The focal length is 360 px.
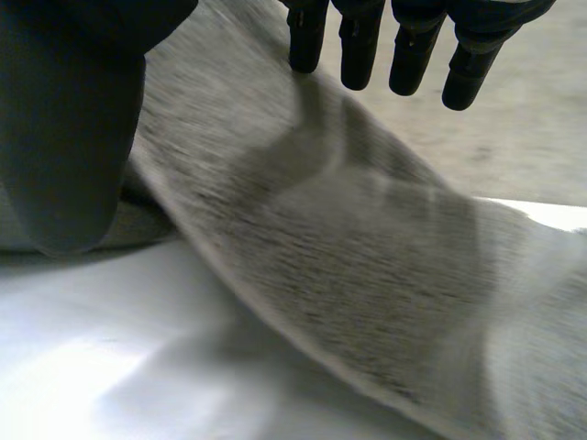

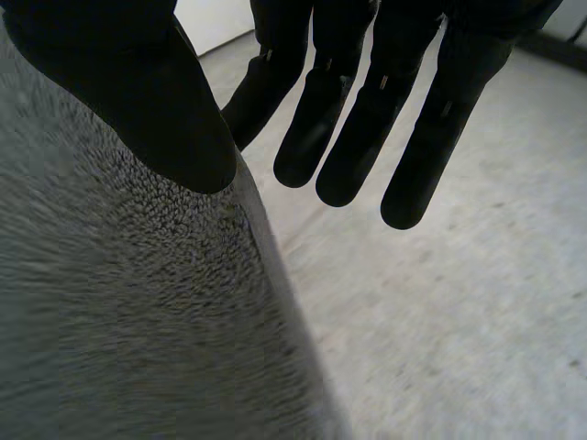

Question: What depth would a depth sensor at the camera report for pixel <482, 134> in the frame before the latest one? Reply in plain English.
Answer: Pixel <482, 134> in the frame before the latest one appears at a camera distance of 585 millimeters.

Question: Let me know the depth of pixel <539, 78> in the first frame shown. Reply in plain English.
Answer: Pixel <539, 78> in the first frame shown has a depth from the camera of 537 millimeters.

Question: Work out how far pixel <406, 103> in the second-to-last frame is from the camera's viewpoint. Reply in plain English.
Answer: The range from the camera to pixel <406, 103> in the second-to-last frame is 614 millimeters.

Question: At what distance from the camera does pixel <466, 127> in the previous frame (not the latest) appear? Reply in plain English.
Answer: The estimated depth of pixel <466, 127> in the previous frame (not the latest) from the camera is 591 millimeters.

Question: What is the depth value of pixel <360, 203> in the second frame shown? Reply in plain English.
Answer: The picture puts pixel <360, 203> in the second frame shown at a depth of 725 millimeters.

